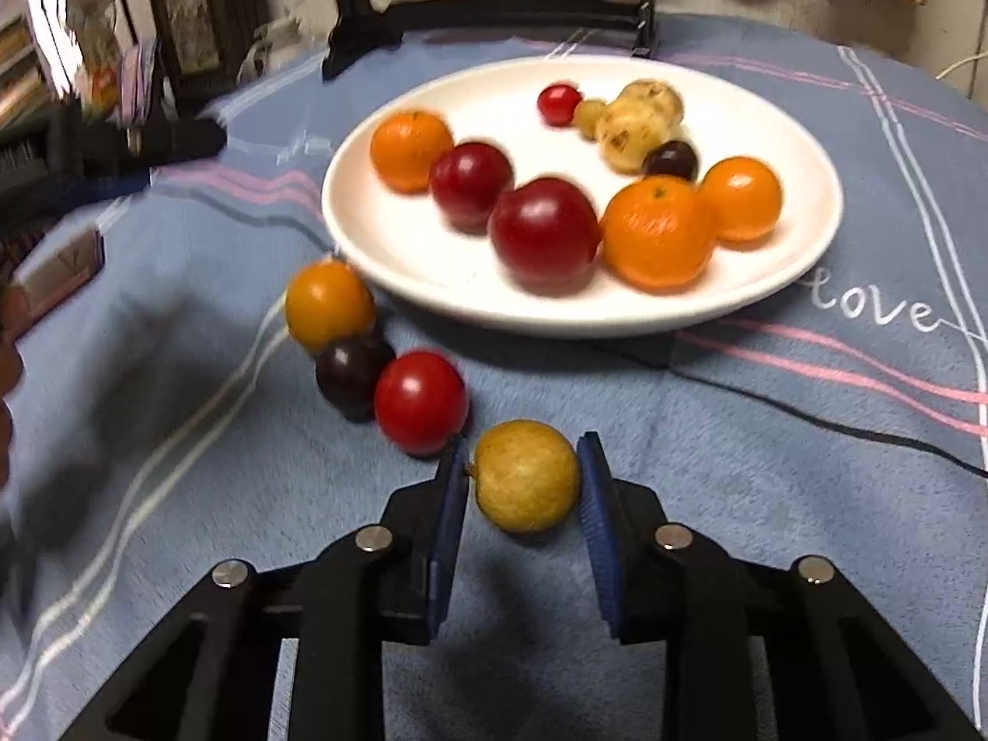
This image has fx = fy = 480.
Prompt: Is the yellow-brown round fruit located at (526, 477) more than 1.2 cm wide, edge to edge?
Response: yes

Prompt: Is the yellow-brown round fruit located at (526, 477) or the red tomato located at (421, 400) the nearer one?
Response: That's the yellow-brown round fruit.

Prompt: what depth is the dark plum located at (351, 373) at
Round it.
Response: It's roughly 15 cm from the lens.

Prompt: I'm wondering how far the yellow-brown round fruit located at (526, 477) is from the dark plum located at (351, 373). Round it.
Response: Close to 7 cm.

